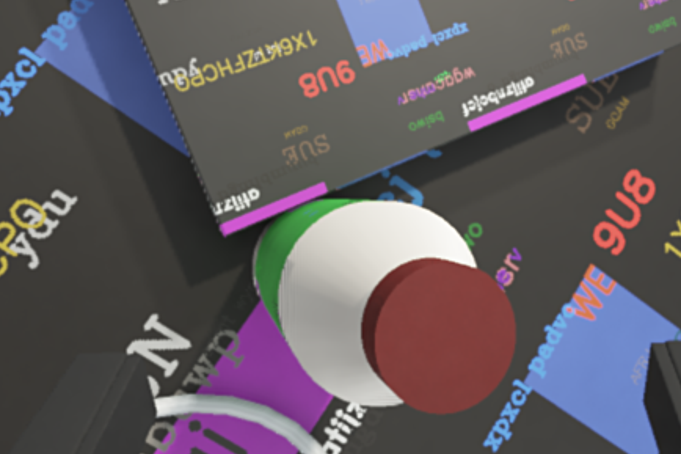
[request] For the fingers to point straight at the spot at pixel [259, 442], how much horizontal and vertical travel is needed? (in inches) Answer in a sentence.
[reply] To line the gripper up with the spot at pixel [259, 442], it should move 2.5 inches left and 5.5 inches down.
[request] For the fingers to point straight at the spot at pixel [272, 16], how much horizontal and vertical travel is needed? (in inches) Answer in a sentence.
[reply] To line the gripper up with the spot at pixel [272, 16], it should move 2.1 inches left and 0.6 inches up.
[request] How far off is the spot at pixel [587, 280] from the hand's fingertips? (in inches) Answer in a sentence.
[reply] The distance separating the spot at pixel [587, 280] from the fingertips is 8.8 inches.
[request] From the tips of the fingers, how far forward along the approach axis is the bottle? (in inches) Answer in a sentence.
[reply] The forward offset of the bottle from the gripper's fingertips along the tool axis is 0.6 inches.
